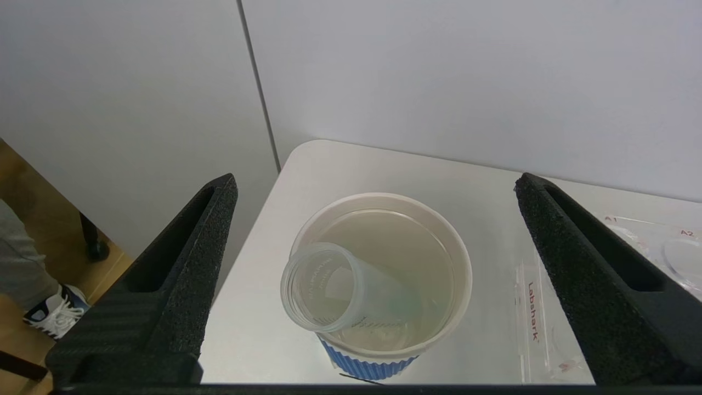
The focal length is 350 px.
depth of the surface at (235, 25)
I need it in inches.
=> Roughly 10.7 in.
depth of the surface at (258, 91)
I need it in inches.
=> Roughly 12.5 in.
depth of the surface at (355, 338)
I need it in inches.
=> Roughly 5.9 in.
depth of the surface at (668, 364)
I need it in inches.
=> Roughly 2.4 in.
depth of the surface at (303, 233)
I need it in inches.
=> Roughly 7.3 in.
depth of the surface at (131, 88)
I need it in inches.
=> Roughly 14.4 in.
